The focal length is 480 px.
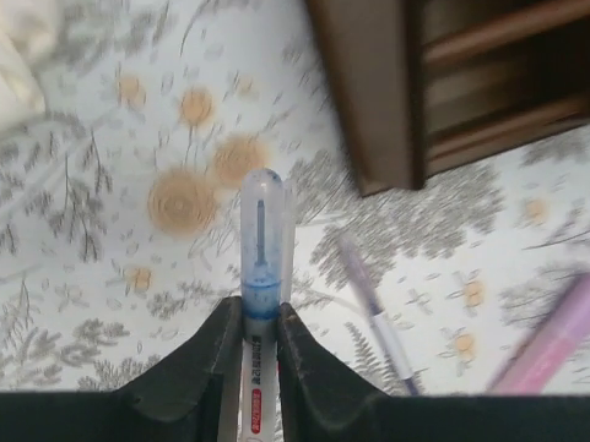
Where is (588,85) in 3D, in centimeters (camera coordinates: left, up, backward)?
(-13.6, 6.3, -23.6)

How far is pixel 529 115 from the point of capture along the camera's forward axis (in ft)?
0.853

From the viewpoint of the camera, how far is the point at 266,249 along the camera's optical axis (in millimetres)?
138

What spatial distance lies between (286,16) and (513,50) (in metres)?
0.121

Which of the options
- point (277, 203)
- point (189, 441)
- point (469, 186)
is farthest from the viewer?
point (469, 186)

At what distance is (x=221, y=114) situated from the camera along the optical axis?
265mm

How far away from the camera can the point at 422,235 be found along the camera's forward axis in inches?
11.45

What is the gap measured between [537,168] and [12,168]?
29.9cm

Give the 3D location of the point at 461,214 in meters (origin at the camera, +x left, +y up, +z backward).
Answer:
(-0.098, 0.003, -0.291)

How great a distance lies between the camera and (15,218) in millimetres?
261

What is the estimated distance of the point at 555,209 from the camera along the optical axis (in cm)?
29.7

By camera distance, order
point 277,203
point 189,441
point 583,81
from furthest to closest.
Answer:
point 583,81 > point 277,203 > point 189,441

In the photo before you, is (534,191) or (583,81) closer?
(583,81)

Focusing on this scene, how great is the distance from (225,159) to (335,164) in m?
0.062

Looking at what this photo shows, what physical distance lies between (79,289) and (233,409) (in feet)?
0.666

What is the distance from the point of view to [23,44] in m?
0.237

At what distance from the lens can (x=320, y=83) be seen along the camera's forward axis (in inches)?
10.54

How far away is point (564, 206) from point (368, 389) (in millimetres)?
266

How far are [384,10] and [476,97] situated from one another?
119 mm

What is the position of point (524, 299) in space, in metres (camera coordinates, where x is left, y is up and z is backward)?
(-0.143, -0.049, -0.306)

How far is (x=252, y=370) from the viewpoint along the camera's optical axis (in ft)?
0.477

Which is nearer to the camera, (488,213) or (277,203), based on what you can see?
(277,203)

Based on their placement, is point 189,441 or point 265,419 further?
point 265,419
